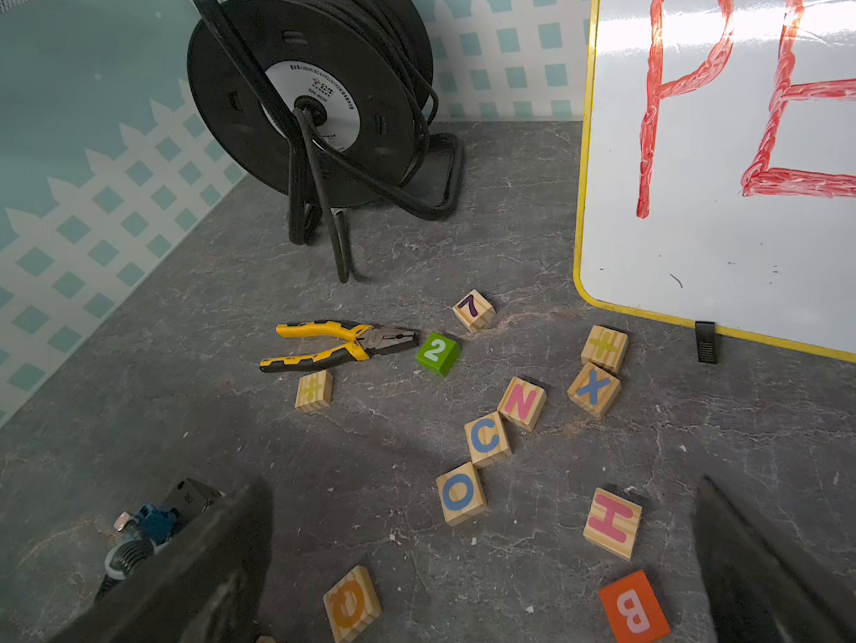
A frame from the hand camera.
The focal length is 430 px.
From the camera's perspective on the wrist, up or down to point at the block at x=636, y=618? Answer in a sentence. Answer: As shown by the wrist cam, the gripper reaches the block at x=636, y=618 in aim by moving down.
How far is the pliers at x=370, y=340 from the end of the gripper fingers? Answer in a sentence. Answer: The distance separating the pliers at x=370, y=340 from the fingertips is 360 millimetres.
You're trying to reach the block at x=636, y=618. Move left or right? Answer in a sentence. Answer: Aligning the TCP with the block at x=636, y=618 requires a shift to the right.
Going 40 millimetres along the direction the fingers point: short of the block at x=636, y=618 still? Answer: Yes
